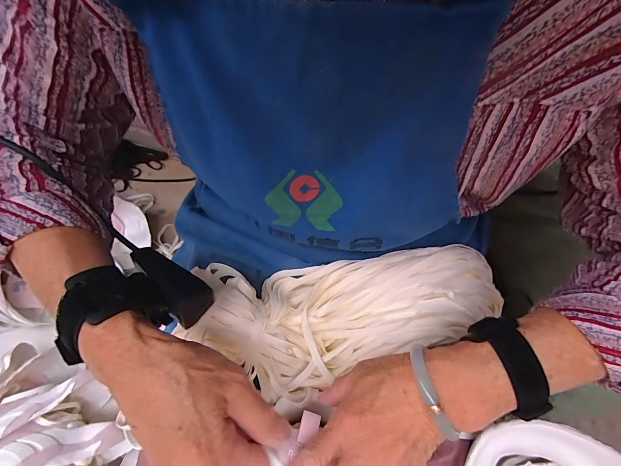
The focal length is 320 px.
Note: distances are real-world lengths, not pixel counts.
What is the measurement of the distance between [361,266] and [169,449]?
22.3cm

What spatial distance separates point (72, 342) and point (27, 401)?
50.5 cm

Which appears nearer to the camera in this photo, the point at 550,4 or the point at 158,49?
the point at 550,4

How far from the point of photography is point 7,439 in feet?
1.536

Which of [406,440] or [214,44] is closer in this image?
[214,44]

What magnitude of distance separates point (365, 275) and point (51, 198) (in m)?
0.268

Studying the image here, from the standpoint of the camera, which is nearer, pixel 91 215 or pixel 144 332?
pixel 144 332

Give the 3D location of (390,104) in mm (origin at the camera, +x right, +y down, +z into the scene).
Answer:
(50, -80, 203)

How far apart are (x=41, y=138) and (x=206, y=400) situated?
215 millimetres

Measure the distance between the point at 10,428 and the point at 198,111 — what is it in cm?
57.6

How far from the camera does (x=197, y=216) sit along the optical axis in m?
0.405

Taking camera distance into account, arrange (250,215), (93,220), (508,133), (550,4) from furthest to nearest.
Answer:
(250,215) > (93,220) > (508,133) > (550,4)

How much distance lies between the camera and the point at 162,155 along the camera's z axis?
100.4 centimetres

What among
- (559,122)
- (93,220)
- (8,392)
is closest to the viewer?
(559,122)

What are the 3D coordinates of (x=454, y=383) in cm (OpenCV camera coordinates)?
(9.9, 10.4, 22.4)

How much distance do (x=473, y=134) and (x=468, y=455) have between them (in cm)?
27.1

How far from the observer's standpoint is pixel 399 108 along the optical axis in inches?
8.04

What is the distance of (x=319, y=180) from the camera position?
0.880ft

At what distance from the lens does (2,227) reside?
0.207m

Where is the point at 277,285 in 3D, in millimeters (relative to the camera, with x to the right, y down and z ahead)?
(-36, 57, 352)

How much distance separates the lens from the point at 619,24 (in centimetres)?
15.6

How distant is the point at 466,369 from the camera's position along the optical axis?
0.223 meters

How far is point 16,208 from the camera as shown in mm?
212
